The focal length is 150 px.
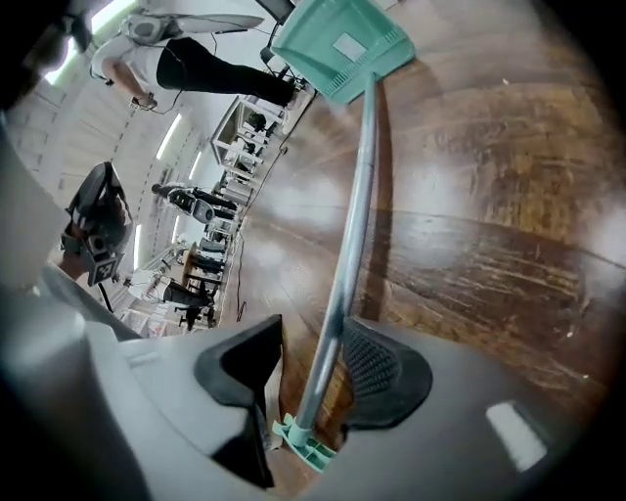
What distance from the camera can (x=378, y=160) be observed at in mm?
154

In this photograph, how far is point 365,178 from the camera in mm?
143

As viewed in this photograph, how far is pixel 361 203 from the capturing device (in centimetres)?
13.9

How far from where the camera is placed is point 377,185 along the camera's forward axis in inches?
5.81

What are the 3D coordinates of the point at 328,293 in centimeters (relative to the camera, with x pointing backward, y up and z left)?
(-17.6, -5.5, -1.7)

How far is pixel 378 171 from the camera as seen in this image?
5.92 inches

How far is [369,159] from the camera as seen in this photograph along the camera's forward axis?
147mm

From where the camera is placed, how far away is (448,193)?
85mm

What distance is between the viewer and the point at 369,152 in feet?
0.49

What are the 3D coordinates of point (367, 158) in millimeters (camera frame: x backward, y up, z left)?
(-147, 102, -60)
